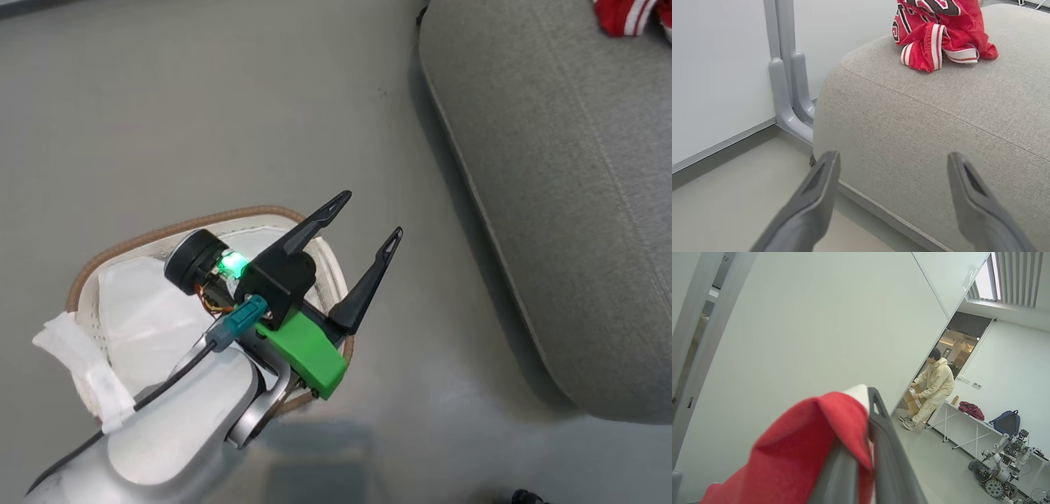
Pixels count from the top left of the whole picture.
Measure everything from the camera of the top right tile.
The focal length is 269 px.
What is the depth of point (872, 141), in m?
0.434
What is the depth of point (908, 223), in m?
0.474
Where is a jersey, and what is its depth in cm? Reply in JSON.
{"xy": [940, 21], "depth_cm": 41.3}
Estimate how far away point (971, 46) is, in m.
0.434
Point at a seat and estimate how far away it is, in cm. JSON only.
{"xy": [1001, 121], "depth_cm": 36.3}
